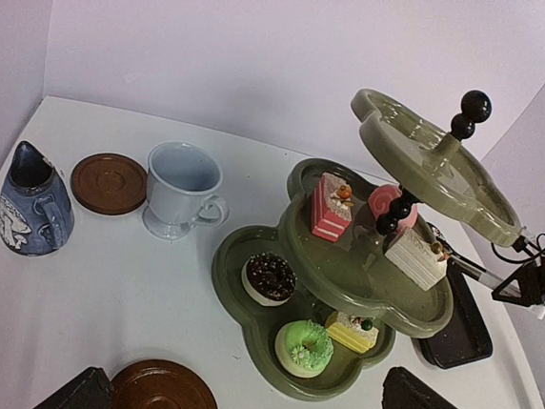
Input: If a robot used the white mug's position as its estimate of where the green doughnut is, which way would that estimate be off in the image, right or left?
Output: left
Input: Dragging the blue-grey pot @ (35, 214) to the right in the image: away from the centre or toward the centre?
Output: toward the centre
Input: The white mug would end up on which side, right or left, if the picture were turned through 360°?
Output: left
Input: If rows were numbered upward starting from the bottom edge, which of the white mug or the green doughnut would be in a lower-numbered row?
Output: the green doughnut
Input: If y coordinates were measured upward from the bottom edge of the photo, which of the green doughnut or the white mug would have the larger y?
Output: the white mug
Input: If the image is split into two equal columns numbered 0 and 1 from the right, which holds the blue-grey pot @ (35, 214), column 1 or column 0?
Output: column 1
